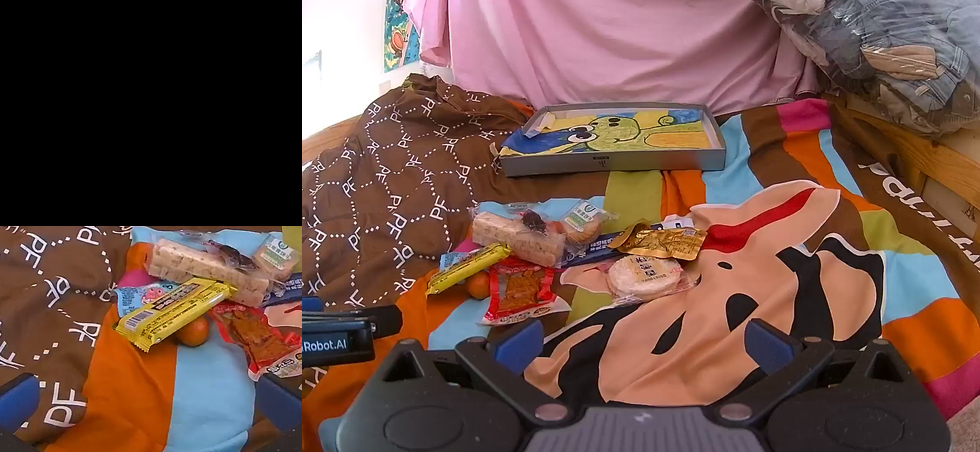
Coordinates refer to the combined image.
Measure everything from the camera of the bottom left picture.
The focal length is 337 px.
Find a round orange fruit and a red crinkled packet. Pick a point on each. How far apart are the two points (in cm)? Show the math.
Round orange fruit: at (195, 332), depth ~ 29.2 cm
Red crinkled packet: at (257, 340), depth ~ 28.2 cm
Gap across the image ~ 5.4 cm
Depth gap = 29.2 - 28.2 = 1.0 cm
Total distance = sqrt(gap across the image**2 + depth gap**2) = sqrt(5.4**2 + 1.0**2) = 5.5 cm
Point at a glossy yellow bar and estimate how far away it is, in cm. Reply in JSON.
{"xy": [173, 310], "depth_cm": 28.2}
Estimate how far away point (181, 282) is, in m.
0.36
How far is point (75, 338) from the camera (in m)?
0.26
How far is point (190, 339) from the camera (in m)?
0.29
